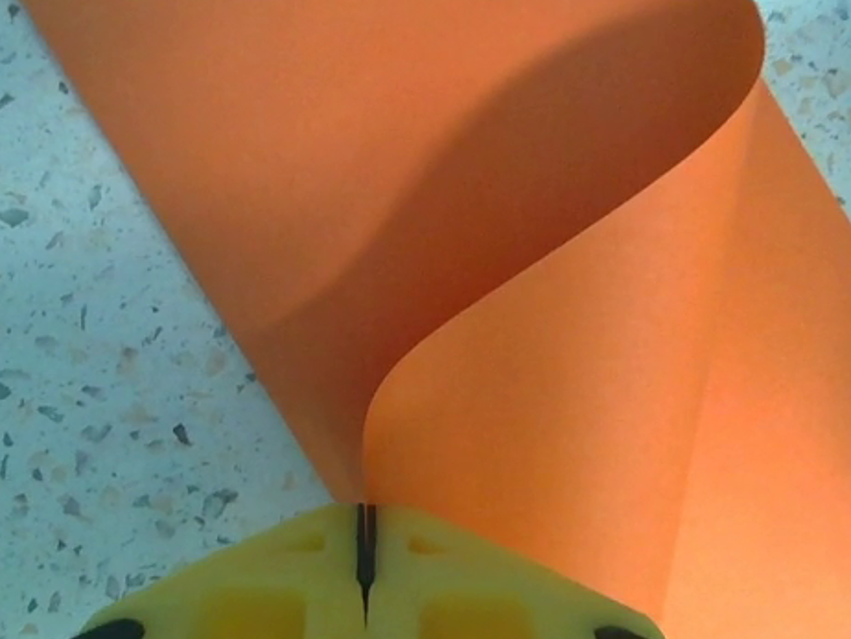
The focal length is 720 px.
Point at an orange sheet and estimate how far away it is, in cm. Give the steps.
Location: (439, 111)
Opposite edges: (253, 364), (761, 41)
Apparent span = √((761 − 253)² + (364 − 41)²) = 602 px
Real span ≈ 9.5 cm
Depth = focal length × real span / apparent span = 720 × 9.5 / 602 = 11.4 cm
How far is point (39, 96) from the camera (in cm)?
11.0
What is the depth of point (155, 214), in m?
0.110
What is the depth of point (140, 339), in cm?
11.1
